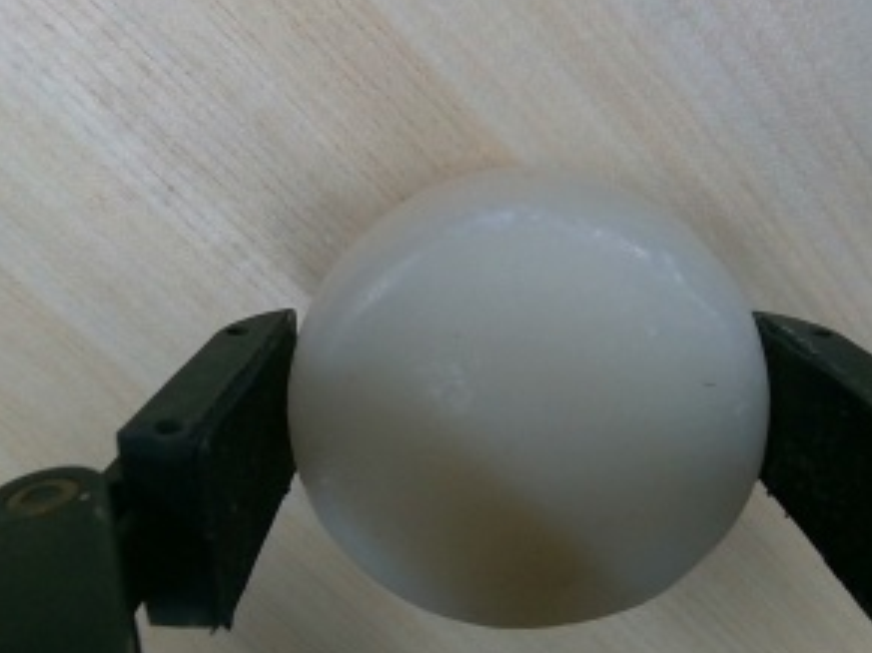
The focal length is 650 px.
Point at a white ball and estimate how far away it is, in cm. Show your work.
Pixel: (528, 393)
Edge pixels: (292, 398), (765, 398)
Size in the image = 765 - 292 = 473 px
True size ~ 6.0 cm
Distance = focal length * true size / size in the image = 650 * 6.0 / 473 = 8.2 cm
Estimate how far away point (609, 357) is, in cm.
7.6
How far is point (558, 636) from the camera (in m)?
0.142
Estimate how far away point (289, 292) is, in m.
0.120
